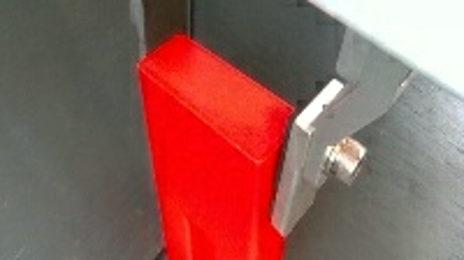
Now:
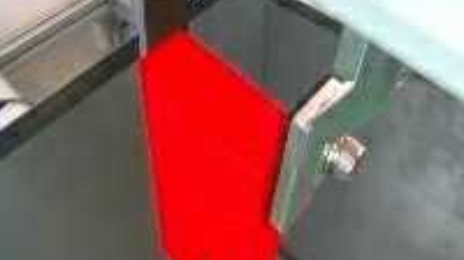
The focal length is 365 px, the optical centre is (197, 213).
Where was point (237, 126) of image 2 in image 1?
moved
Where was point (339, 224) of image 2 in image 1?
[365, 200]
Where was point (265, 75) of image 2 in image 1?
out of view
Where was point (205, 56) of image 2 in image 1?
moved
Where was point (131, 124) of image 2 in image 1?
out of view
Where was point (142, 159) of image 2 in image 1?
out of view
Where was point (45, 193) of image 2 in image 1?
out of view
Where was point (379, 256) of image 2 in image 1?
out of view
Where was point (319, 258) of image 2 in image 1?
out of view
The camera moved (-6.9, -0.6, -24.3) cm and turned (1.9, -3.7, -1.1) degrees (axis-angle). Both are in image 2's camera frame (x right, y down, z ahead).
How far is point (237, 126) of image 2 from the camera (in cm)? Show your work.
Same point in image 1: it moved, so can't triangulate
Depth: about 12.9 cm
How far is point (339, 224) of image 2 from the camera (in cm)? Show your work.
Same point in image 1: (365, 200)
Lens distortion: small
With the camera's turn undone = (365, 200) rotated by (-1.9, 3.7, 1.1) degrees = (394, 215)
Parallax in x = 394 - 339 = 55 px
Pixels from centre = 394 - 197 = 197 px
Depth = (focal length * move right - pixels from centre * move ahead) / parallax = (365 * (-6.9) - 197 * (-24.3)) / 55 = (-2518.5 - (-4787.1)) / 55 = 2268.6 / 55 = 41.2 cm
